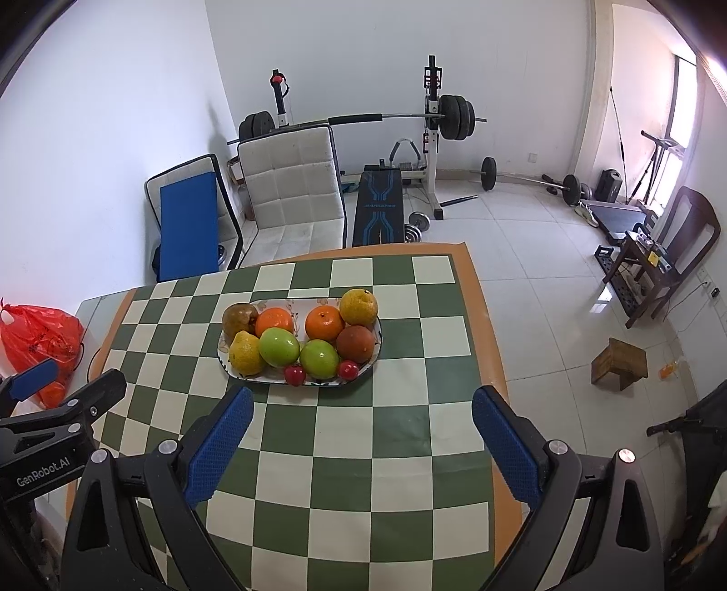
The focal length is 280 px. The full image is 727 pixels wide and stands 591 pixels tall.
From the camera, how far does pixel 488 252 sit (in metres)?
1.579

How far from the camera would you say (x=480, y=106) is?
63.45 inches

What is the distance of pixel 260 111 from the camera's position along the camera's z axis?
1663mm

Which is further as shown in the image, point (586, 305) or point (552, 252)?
point (552, 252)

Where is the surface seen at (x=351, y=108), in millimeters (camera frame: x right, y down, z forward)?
(-72, -1469, 1678)

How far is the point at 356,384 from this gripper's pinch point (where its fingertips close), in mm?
286

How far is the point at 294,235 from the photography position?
1.133 m

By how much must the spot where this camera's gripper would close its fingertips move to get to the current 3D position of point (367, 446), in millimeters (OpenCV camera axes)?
(7, 150, 218)

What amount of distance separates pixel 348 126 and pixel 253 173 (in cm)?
117.2

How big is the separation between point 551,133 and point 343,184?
75.94 inches

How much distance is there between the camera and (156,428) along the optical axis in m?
0.369

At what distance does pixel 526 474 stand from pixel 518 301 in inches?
59.34

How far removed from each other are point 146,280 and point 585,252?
269.7cm

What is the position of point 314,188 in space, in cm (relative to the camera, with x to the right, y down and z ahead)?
(-19.1, -48.9, 106.3)

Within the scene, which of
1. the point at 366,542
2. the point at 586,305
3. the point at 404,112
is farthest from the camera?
the point at 404,112

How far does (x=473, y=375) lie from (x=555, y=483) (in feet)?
1.199

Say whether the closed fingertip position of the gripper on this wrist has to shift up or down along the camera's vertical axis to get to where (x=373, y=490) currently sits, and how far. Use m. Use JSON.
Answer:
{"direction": "down", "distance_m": 0.200}

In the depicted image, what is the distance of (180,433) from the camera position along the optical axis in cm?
36.5

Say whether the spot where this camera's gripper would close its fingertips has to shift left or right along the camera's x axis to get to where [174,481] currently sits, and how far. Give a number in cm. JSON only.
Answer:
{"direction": "left", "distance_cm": 5.2}

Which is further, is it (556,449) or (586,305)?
(586,305)

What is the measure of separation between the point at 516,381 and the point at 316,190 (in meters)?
1.188

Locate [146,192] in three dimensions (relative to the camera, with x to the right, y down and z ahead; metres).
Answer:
(-1.014, -0.548, 0.954)

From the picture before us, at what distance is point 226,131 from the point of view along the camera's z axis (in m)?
1.622

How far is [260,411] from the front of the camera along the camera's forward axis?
1.273 ft

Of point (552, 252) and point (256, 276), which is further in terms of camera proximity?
point (552, 252)

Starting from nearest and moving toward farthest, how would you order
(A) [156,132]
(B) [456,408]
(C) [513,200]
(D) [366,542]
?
(D) [366,542] < (B) [456,408] < (A) [156,132] < (C) [513,200]

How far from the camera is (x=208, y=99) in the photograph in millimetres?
1303
